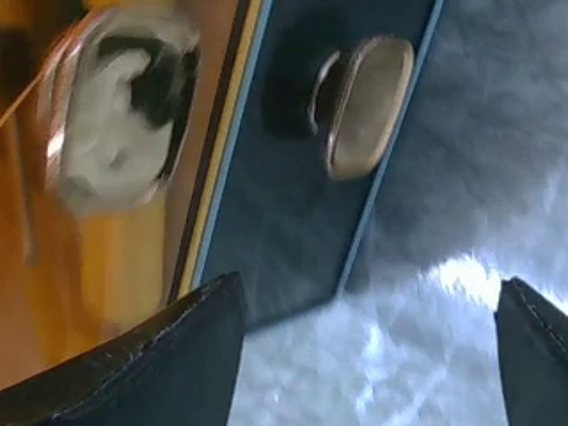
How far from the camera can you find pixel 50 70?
0.12m

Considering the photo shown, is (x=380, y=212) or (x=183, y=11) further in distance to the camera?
(x=380, y=212)

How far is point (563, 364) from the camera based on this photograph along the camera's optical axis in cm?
8.9

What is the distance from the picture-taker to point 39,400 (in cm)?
8.7

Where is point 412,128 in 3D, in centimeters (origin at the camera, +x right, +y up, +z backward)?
(4.2, 2.7, -22.2)

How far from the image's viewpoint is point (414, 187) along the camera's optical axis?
225 millimetres

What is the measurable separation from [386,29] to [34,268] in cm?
10.7

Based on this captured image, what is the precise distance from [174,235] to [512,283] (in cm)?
7.7

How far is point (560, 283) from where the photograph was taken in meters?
0.19

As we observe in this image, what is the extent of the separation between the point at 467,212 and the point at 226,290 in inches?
4.02

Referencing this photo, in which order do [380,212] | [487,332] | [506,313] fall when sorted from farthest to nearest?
1. [380,212]
2. [487,332]
3. [506,313]

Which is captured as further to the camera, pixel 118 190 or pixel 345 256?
pixel 345 256

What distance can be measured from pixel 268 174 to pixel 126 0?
66mm

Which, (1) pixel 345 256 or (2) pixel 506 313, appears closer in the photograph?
(2) pixel 506 313

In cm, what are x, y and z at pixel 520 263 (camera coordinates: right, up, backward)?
(7.1, -1.5, -20.2)

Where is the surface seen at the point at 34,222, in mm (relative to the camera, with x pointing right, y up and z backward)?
(-45, -2, -135)

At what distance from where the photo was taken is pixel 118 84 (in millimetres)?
128

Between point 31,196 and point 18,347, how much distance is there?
0.03 meters

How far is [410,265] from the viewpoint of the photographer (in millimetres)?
230

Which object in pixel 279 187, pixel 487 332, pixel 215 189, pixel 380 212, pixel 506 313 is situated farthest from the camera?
pixel 380 212

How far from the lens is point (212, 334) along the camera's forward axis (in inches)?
4.98

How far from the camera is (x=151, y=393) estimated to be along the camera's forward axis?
98 millimetres

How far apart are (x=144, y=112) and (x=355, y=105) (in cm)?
6.3
